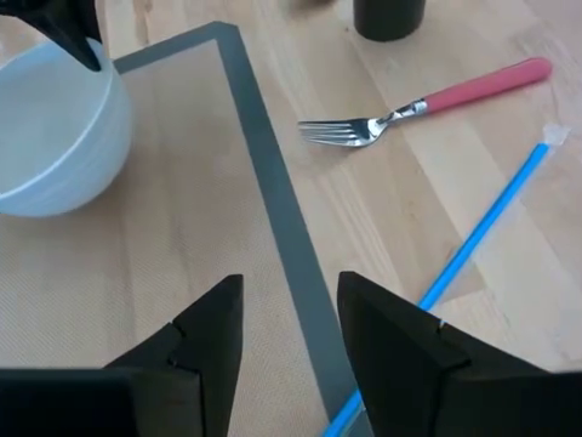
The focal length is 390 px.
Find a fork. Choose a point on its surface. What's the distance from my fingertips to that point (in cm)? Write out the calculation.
Where the fingertips would meet: at (288, 288), depth ≈ 10.9 cm
Fork: at (355, 132), depth ≈ 30.8 cm
Ahead = object depth - fingertip depth = 30.8 - 10.9 = 19.9 cm
Right of the fingertips ≈ 7.2 cm
Down from the fingertips ≈ -8.8 cm
Distance = √(ahead² + right² + down²) = √(19.9² + 7.2² + (-8.8)²) = 22.9 cm
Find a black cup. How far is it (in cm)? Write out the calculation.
Location: (388, 18)
Edge pixels: (354, 20), (421, 20)
Apparent span = 421 - 354 = 67 px
True span ≈ 5.6 cm
Depth = focal length · true span / apparent span = 390 · 5.6 / 67 = 32.6 cm
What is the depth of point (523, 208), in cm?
26.0
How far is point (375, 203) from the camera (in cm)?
28.6
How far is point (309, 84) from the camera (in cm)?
34.7
